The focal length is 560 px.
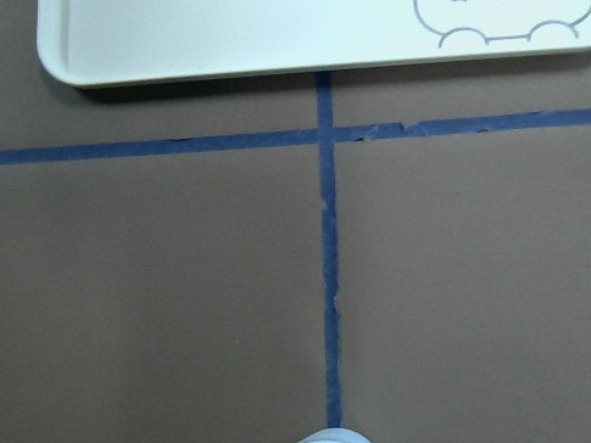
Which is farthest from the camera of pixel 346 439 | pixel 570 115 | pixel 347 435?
pixel 570 115

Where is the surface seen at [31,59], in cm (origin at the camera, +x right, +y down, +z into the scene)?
(-18.0, -11.1, 39.6)

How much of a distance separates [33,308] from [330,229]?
19.8 cm

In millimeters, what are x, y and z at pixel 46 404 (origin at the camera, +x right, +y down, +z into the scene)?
(-156, 115, 357)

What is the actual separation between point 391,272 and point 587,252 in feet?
0.38

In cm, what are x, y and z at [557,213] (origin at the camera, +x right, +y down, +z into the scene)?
(15.7, -0.5, 33.2)

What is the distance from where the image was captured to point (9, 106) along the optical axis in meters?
0.39

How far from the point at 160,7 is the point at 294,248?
0.19 m

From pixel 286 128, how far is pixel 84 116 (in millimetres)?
137

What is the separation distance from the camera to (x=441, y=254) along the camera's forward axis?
33.7 cm

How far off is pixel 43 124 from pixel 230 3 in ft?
0.49

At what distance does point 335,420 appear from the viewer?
0.33 metres

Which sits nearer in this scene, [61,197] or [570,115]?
[570,115]

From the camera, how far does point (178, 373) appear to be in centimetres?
34.9

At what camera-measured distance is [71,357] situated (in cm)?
35.9

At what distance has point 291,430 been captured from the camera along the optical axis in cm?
33.4

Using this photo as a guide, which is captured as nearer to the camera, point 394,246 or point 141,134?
point 394,246

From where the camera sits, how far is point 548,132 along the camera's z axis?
0.34 metres

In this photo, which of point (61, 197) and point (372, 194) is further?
point (61, 197)

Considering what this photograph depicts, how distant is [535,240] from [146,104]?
0.26 meters

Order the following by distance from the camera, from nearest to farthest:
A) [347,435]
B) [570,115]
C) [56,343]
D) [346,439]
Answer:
[346,439] → [347,435] → [570,115] → [56,343]

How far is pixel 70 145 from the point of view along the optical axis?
0.38m

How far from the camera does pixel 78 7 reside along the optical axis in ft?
1.30
